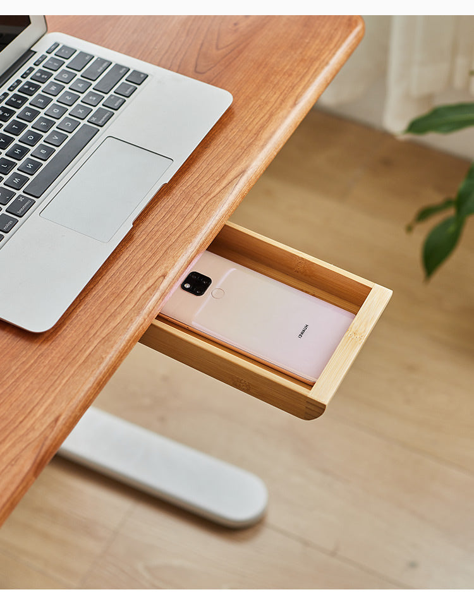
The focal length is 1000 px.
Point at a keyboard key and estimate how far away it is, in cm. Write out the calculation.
Position in the image: (60, 160)
Edges: (29, 194), (91, 126)
Size in the image = sqrt((91 - 29)**2 + (194 - 126)**2) = 92 px
Real size ~ 8.5 cm
Distance from the camera = focal length * real size / size in the image = 1000 * 8.5 / 92 = 92.4 cm
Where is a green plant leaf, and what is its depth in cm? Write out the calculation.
Position in the image: (441, 242)
Edges: (426, 278), (457, 216)
Size in the image = sqrt((457 - 426)**2 + (278 - 216)**2) = 69 px
Real size ~ 10.2 cm
Distance from the camera = focal length * real size / size in the image = 1000 * 10.2 / 69 = 147.8 cm
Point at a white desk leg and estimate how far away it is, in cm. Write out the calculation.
Position in the image: (166, 469)
Edges: (73, 431), (265, 509)
Size in the image = sqrt((265 - 73)**2 + (509 - 431)**2) = 207 px
Real size ~ 29.6 cm
Distance from the camera = focal length * real size / size in the image = 1000 * 29.6 / 207 = 143.0 cm
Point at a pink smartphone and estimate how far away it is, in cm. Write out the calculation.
Position in the image: (258, 315)
Edges: (177, 285), (336, 345)
Size in the image = sqrt((336 - 177)**2 + (345 - 285)**2) = 170 px
Real size ~ 17.0 cm
Distance from the camera = focal length * real size / size in the image = 1000 * 17.0 / 170 = 100.0 cm
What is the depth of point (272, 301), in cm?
101.8
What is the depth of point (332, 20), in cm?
105.5
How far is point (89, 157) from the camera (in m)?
0.925
